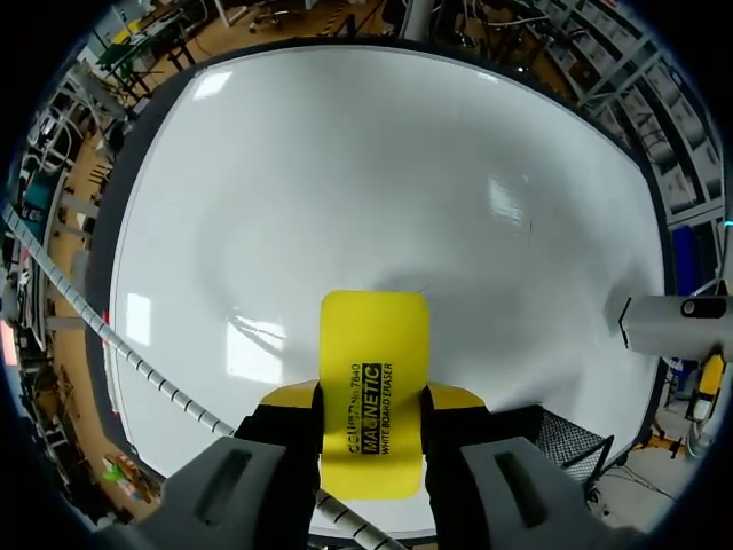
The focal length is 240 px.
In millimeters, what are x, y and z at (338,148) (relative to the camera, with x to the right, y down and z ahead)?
(-29, -113, 184)

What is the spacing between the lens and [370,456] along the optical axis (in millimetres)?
82

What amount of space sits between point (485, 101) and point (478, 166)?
10.9 centimetres

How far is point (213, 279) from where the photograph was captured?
16.8 cm

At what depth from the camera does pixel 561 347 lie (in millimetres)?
175

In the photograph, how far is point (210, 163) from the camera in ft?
0.586

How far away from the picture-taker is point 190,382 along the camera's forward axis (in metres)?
0.158

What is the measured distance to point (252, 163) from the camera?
180 millimetres

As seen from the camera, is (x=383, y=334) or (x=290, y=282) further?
(x=290, y=282)

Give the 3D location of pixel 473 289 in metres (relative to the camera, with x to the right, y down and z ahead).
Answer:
(0.079, 0.007, 0.177)

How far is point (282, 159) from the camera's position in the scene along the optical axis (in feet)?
0.594

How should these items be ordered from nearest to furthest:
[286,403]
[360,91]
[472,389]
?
[286,403] → [472,389] → [360,91]

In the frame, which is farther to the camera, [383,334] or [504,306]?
[504,306]

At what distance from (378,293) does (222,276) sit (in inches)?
5.61

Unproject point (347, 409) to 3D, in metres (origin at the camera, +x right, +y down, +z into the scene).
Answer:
(-0.010, 0.052, 0.087)

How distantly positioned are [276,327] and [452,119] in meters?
0.249

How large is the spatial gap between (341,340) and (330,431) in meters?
0.040

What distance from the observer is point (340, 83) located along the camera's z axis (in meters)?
0.194

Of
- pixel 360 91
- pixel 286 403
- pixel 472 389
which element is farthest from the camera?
pixel 360 91

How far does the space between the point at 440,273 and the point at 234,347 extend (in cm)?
17.1

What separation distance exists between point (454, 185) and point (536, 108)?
0.218m

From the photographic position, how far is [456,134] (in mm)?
192
